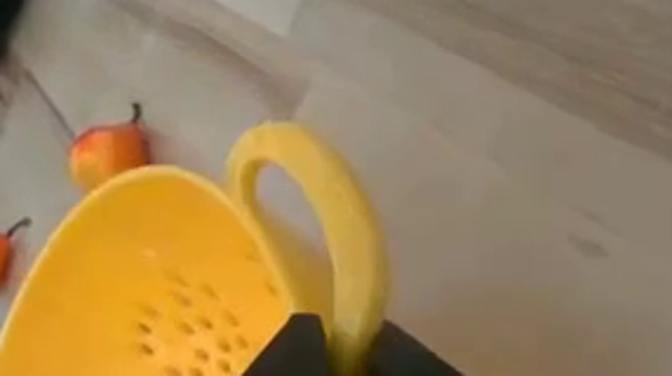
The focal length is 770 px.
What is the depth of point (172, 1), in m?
0.349
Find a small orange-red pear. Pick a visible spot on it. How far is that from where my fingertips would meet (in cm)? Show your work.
Where the fingertips would meet: at (354, 346), depth ≈ 10.9 cm
Small orange-red pear: at (111, 149), depth ≈ 32.2 cm
Ahead = object depth − fingertip depth = 32.2 − 10.9 = 21.3 cm
Right of the fingertips ≈ -8.1 cm
Down from the fingertips ≈ -4.7 cm
Straight-line distance = √(ahead² + right² + down²) = √(21.3² + (-8.1)² + (-4.7)²) = 23.3 cm
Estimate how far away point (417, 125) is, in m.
0.216
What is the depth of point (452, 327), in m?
0.191
